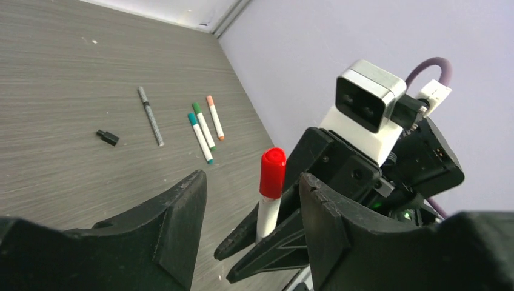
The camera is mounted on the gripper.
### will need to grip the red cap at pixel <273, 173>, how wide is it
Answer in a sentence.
To grasp the red cap at pixel <273, 173>, the gripper must open about 12 mm.

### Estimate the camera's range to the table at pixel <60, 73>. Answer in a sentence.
The estimated depth of the table from the camera is 425 mm.

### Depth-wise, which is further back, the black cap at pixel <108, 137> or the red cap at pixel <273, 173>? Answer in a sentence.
Out of the black cap at pixel <108, 137> and the red cap at pixel <273, 173>, the one further from the camera is the black cap.

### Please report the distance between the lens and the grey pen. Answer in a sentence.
The grey pen lies at roughly 502 mm from the camera.

